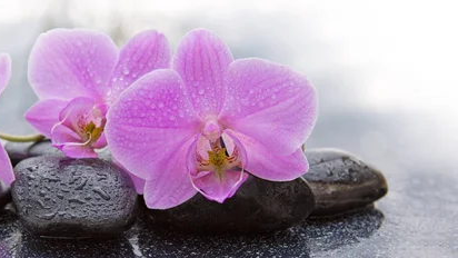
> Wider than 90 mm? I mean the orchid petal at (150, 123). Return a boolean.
False
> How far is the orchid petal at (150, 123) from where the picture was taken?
527 mm
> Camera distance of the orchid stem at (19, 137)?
605 mm
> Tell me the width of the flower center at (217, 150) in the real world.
21 mm
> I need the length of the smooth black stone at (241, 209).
73 mm
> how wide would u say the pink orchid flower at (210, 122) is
88 mm
